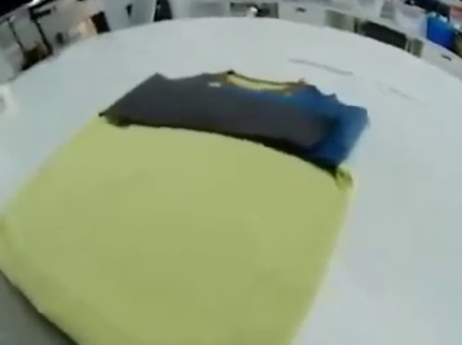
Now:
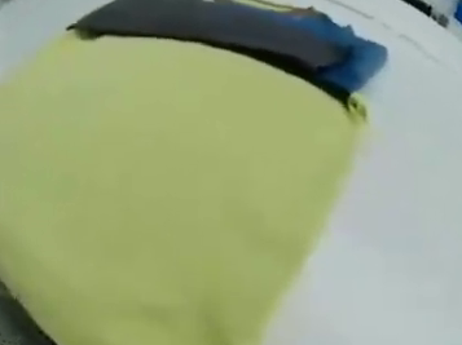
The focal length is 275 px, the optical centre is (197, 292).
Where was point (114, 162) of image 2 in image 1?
[160, 242]
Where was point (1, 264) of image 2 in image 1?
[68, 323]
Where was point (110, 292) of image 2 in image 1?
[169, 341]
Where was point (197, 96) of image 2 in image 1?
[217, 183]
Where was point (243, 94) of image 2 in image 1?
[252, 179]
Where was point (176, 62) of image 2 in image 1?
[195, 152]
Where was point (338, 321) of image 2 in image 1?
out of view
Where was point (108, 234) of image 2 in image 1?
[162, 298]
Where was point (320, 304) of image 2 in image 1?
[326, 335]
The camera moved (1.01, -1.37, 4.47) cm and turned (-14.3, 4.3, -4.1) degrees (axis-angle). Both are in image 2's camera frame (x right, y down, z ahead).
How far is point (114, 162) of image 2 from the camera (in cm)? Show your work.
In image 1: (160, 242)
Lens distortion: too large to triangulate
Estimated depth ≈ 14.2 cm
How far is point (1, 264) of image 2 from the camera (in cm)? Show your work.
In image 1: (68, 323)
Lens distortion: too large to triangulate
Estimated depth ≈ 14.2 cm
